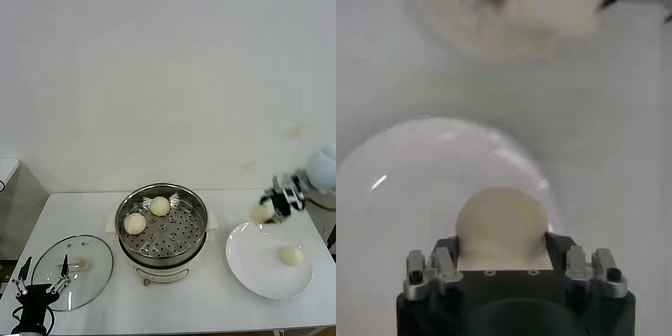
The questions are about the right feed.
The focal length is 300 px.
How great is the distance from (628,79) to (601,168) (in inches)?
6.03

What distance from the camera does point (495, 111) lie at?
42.5 centimetres

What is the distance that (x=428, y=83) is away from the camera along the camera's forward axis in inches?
15.68

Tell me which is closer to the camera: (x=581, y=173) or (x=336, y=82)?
(x=336, y=82)

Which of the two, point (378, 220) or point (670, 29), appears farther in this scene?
point (670, 29)

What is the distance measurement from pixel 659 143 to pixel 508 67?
0.28m

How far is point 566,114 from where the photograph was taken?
45.8cm

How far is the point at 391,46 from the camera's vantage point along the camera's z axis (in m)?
0.39

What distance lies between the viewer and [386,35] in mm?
385

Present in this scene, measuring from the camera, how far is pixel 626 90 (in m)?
0.49

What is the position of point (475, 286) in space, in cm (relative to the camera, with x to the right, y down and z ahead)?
(-1.5, 6.0, 15.1)

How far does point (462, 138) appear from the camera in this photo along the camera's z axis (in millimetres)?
389

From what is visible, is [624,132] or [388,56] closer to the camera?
[388,56]

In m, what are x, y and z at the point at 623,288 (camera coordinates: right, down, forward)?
(0.060, 0.061, 0.152)

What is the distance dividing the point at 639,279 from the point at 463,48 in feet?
1.45

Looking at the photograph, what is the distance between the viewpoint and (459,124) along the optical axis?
381 mm

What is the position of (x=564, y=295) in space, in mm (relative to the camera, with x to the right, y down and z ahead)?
(30, 63, 148)

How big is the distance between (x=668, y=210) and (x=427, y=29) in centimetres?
46.4

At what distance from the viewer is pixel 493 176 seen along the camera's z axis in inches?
16.06

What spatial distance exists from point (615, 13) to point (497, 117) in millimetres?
270

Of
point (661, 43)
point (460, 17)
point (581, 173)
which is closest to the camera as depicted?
point (460, 17)

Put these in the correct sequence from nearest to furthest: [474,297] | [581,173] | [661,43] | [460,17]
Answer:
[474,297] → [460,17] → [581,173] → [661,43]

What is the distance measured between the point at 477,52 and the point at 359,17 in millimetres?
156
